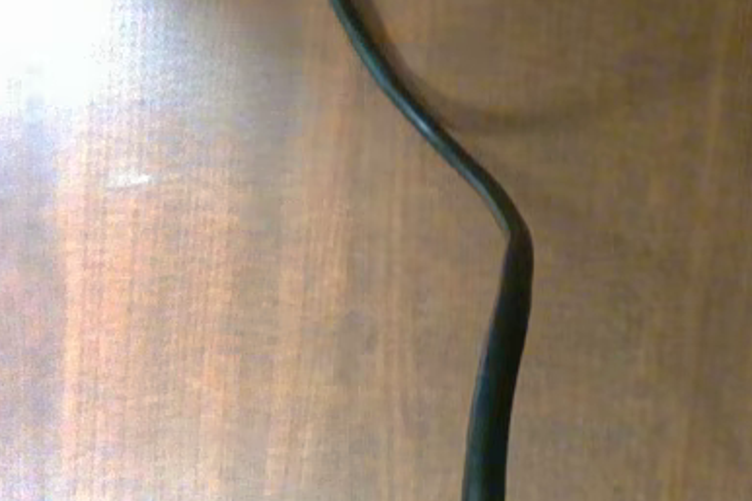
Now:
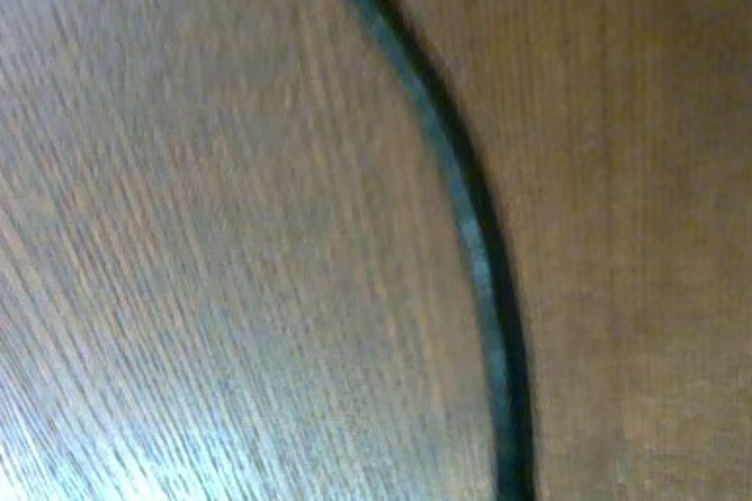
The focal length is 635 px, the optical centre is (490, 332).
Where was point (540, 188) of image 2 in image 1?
out of view
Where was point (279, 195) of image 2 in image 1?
[596, 429]
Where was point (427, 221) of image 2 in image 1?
[688, 464]
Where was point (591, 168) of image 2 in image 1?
out of view
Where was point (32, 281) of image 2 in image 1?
[398, 449]
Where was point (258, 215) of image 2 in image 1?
[576, 438]
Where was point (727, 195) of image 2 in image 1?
out of view
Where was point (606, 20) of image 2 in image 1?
out of view
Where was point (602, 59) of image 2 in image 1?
out of view
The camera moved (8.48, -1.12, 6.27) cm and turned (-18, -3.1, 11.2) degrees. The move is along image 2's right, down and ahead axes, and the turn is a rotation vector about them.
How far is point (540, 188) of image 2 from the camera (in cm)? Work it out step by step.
Same point in image 1: out of view, so can't triangulate
Estimated depth ~ 12.5 cm
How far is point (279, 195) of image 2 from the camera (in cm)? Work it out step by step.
Same point in image 1: (596, 429)
Lens distortion: small
Without the rotation = (596, 429) rotated by (18, 3.1, -11.2) degrees = (630, 203)
Parallax in x = 630 - 279 = 351 px
Pixels from centre = 630 - 490 = 140 px
Depth = (focal length * move right - pixels from centre * move ahead) / parallax = (635 * 8.48 - 140 * 6.27) / 351 = (5384.8 - 877.8) / 351 = 4507 / 351 = 12.8 cm
